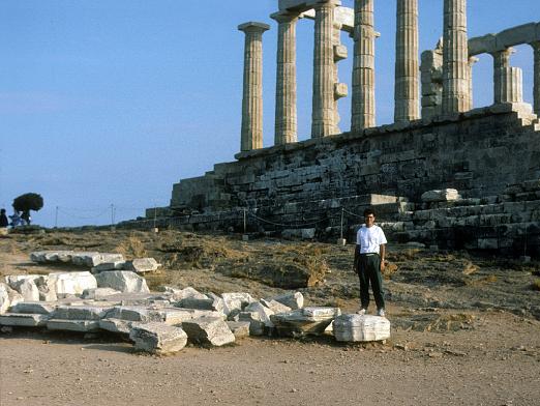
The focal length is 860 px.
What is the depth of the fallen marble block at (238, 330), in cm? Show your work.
Endpoints: (227, 323), (249, 323)
Real span ≈ 31.0 cm
Span in the image = 249 − 227 = 22 px
Distance = focal length × real span ÷ span in the image = 860 × 31.0 ÷ 22 = 1211.8 cm
